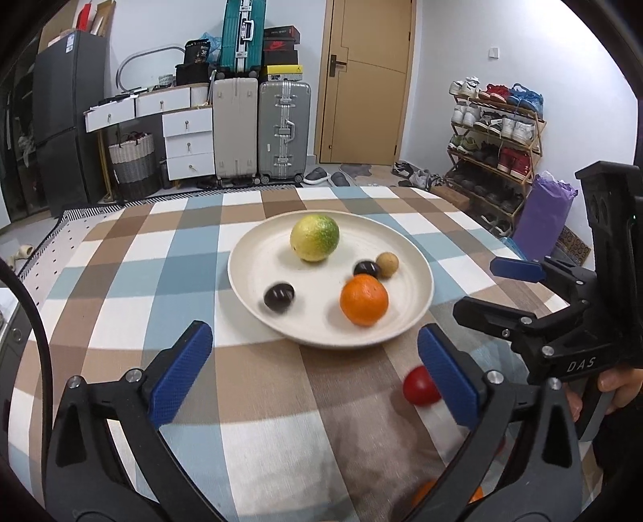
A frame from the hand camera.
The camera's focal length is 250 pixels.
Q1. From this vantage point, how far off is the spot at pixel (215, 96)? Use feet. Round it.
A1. It's 4 ft away.

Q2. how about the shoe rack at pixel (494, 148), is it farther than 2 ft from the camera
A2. yes

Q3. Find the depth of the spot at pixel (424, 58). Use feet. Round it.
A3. 6 ft.

